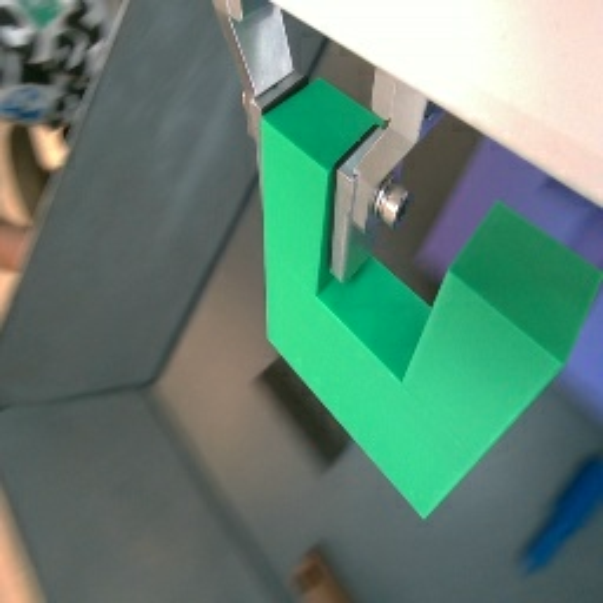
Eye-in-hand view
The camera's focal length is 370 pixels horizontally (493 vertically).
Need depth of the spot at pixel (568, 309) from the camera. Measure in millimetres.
90

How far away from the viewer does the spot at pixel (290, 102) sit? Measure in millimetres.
129

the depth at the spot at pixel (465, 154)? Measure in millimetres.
405

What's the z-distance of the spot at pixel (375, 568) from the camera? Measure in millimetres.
413

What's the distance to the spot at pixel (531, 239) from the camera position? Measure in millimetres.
101

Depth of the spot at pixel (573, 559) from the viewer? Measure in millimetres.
341

